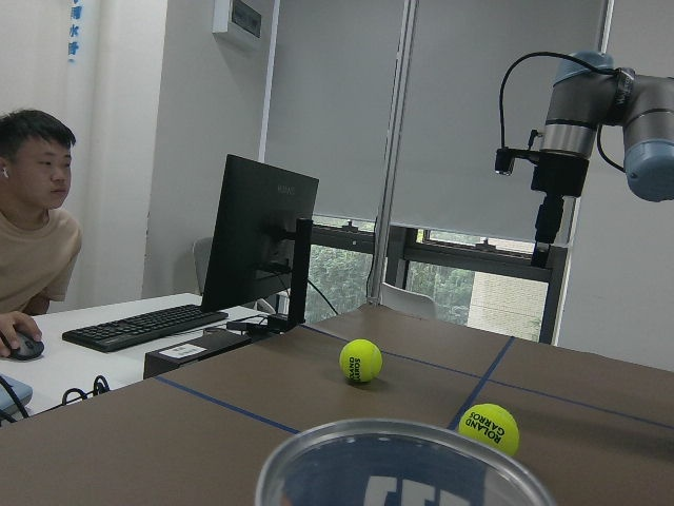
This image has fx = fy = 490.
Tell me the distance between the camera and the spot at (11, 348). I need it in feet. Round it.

3 feet

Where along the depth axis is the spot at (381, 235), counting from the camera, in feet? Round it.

4 feet

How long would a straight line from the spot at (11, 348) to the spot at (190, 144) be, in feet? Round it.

5 feet

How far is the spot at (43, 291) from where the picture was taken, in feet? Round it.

5 feet

